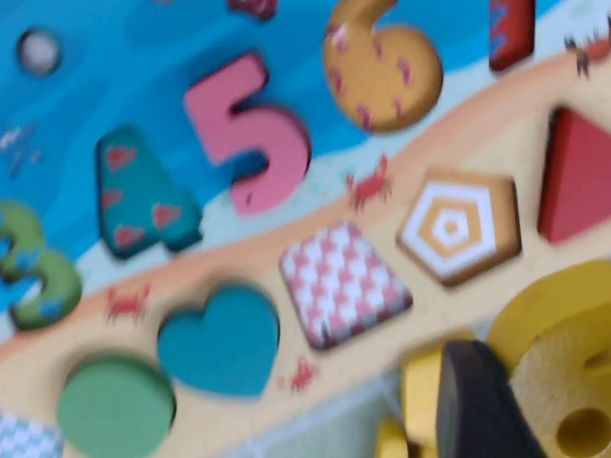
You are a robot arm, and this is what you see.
[request] Need depth of pixel column 417, row 304 from the camera. I need it in cm.
[reply] roughly 19.8 cm
[request] Along the viewing direction, how far away is pixel column 45, row 317, in cm?
[reply] roughly 20.2 cm
[request] Is the separation between pixel column 378, row 198 and the camera under 30 cm?
[reply] yes
[request] How far is pixel column 51, row 178 from me, looking through this camera, in cm?
[reply] roughly 18.9 cm
[request] Quick one: depth of pixel column 428, row 418, in cm?
[reply] roughly 20.0 cm
[request] Find the distance between pixel column 428, row 418 and pixel column 378, row 198. I need it in cm.
[reply] roughly 6.8 cm
[request] What's the distance from my viewpoint to pixel column 423, row 14, in cm?
[reply] roughly 17.5 cm
